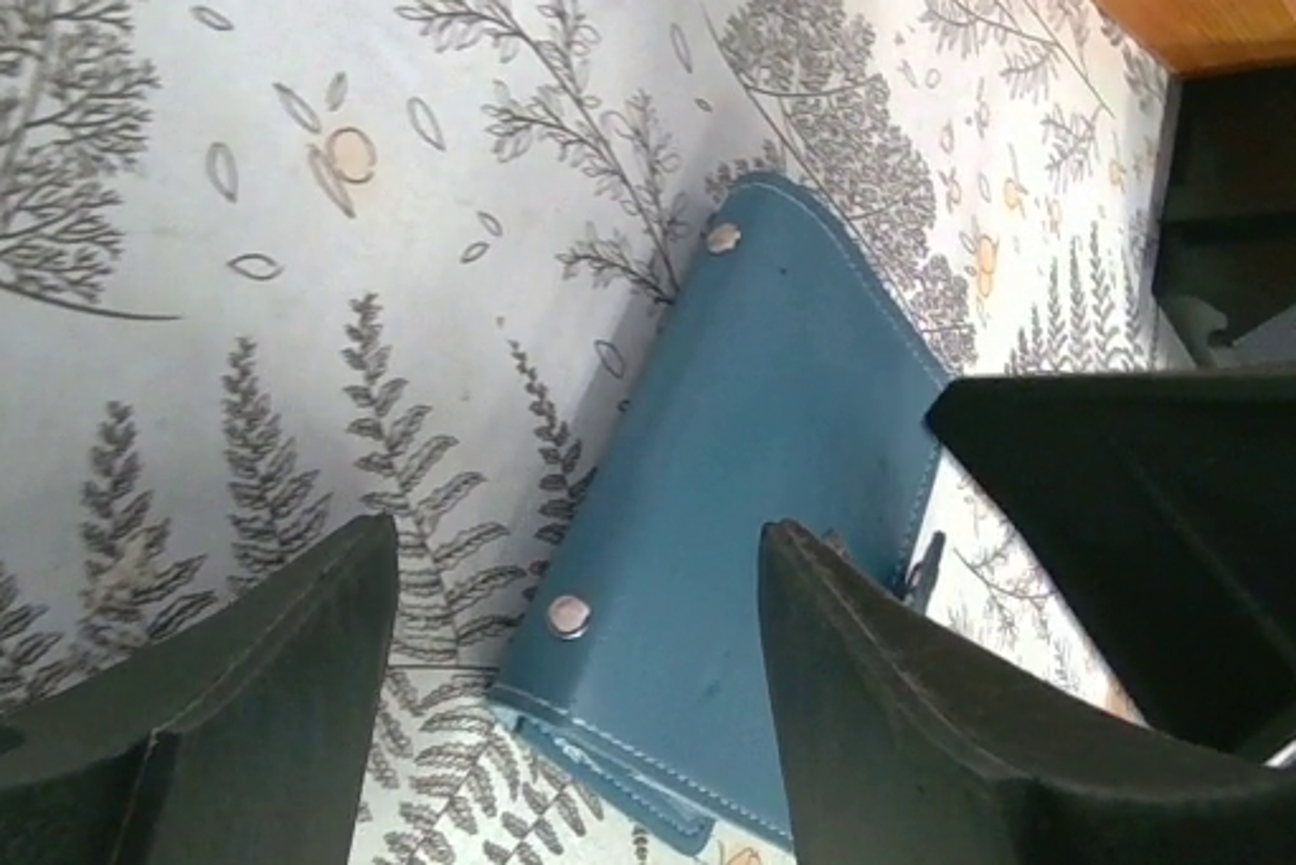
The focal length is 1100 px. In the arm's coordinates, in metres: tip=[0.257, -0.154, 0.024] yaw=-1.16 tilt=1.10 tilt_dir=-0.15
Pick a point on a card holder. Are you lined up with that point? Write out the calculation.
Card holder: pixel (772, 432)
Going straight down, the gripper lands at: (473, 527)
Offset right in the picture ≈ 0.055 m
Offset up in the picture ≈ 0.013 m
Picture right, in the arm's axes = (cos(yaw), sin(yaw)) = (cos(-1.16), sin(-1.16)) = (0.399, -0.917)
Picture up, in the arm's axes = (-sin(yaw), cos(yaw)) = (0.917, 0.399)
Move = offset right * picture right + offset up * picture up = 0.055 * (0.399, -0.917) + 0.013 * (0.917, 0.399) = (0.034, -0.045) m
Target = tip + move = (0.257, -0.154) + (0.034, -0.045) = (0.291, -0.199) m
Length of the move = sqrt(0.034^2 + (-0.045)^2) = 0.056 m
Lined up (within 0.02 m)? 0.056 >= 0.02, so no
